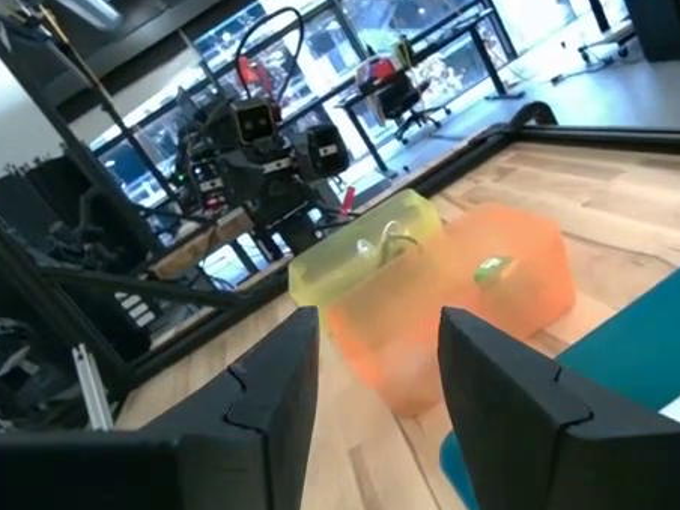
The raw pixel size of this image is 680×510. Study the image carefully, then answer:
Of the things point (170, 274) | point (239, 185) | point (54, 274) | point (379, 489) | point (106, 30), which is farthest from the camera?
point (106, 30)

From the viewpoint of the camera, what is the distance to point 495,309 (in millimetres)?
345

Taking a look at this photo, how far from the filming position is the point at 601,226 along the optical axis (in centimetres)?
44.3

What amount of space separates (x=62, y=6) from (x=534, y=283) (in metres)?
4.15

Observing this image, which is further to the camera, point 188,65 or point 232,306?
point 188,65

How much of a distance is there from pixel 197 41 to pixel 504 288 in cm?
388.5

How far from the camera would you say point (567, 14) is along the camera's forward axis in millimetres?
3838

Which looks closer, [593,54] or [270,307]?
[270,307]

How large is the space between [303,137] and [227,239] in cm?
125.0

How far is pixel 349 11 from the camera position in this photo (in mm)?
3638

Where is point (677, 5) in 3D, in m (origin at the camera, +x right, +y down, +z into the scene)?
(2.144, -1.584, 3.059)

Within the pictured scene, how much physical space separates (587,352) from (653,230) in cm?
21.4

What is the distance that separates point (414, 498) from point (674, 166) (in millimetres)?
394

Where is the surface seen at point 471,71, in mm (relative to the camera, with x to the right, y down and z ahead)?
(1026, -1431, 3792)

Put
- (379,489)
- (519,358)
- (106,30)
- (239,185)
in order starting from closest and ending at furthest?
1. (519,358)
2. (379,489)
3. (239,185)
4. (106,30)

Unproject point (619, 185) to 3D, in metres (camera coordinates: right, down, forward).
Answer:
(0.279, -0.069, 0.484)

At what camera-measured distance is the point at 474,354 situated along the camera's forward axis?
85 mm

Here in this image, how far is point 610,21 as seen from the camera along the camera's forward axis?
3.81 m

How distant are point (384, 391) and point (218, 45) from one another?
3.84 m

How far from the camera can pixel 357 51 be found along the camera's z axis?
3720mm

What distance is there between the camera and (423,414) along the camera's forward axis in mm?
361

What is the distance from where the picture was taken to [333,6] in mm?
3619
